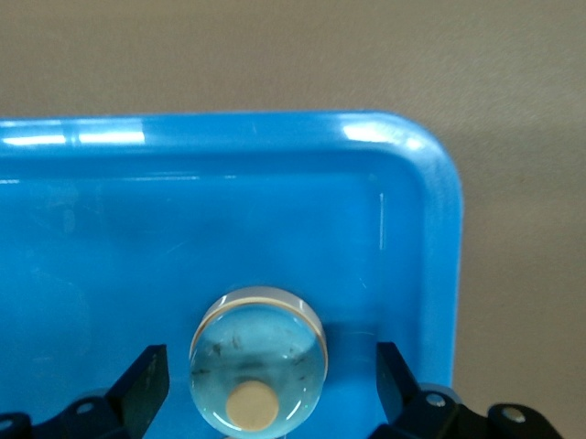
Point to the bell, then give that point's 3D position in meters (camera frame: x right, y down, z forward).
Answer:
(260, 362), at (-0.013, 0.054, 0.136)

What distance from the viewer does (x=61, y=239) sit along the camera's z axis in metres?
0.166

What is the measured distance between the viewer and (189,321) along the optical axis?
0.564ft

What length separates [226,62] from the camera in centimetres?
15.4

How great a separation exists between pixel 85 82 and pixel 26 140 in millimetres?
43

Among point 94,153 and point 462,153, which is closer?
point 94,153

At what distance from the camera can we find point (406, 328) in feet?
0.491

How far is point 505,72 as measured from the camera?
0.504 feet

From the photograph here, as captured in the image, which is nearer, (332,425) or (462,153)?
(462,153)

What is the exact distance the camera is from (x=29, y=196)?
16.3cm

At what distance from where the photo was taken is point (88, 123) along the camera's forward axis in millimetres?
126

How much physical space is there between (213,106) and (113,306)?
10.8cm

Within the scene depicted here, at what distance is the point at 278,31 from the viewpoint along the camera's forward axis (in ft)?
0.498

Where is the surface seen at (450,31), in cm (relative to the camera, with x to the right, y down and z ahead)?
(6.7, -8.2, 15.1)

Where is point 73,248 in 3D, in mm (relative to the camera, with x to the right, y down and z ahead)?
(-105, 13, 167)

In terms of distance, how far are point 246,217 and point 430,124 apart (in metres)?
0.093

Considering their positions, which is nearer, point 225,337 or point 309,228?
point 225,337

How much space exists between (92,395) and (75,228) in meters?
0.086
